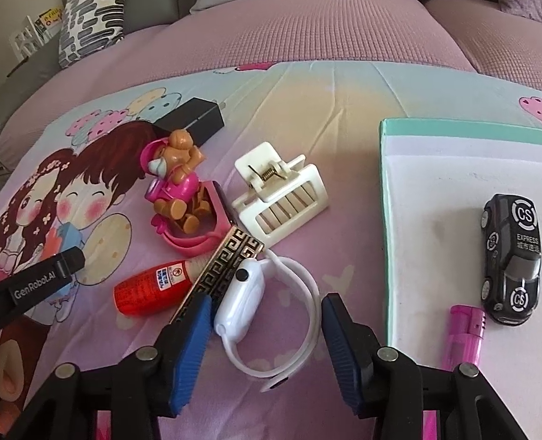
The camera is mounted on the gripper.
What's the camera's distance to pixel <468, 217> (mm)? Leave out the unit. 142
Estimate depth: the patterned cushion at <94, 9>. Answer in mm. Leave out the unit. 660
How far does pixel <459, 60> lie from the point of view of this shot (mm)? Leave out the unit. 292
